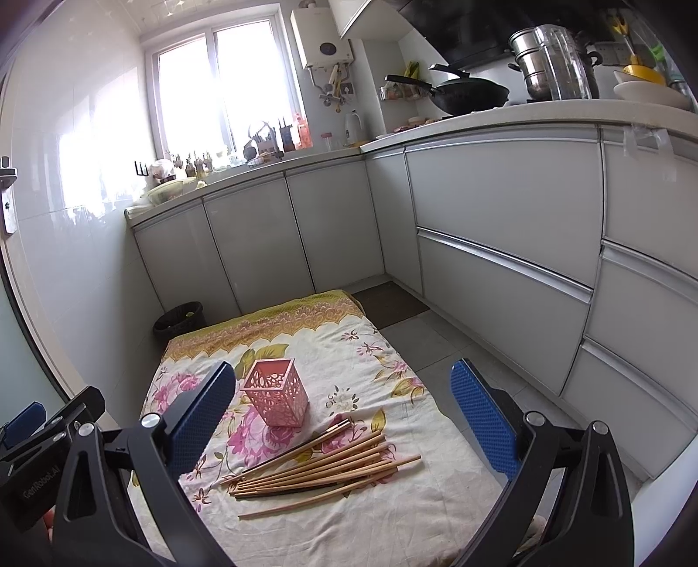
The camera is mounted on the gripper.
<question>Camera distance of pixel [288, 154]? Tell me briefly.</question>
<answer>The camera is 62.3 inches from pixel [288, 154].</answer>
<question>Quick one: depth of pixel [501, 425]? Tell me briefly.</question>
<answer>Estimated at 2.6 inches.</answer>
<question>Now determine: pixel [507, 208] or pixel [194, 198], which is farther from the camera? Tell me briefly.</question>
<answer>Pixel [194, 198], by depth.</answer>
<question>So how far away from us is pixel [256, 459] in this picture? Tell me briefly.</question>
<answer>14.1 inches from the camera.</answer>
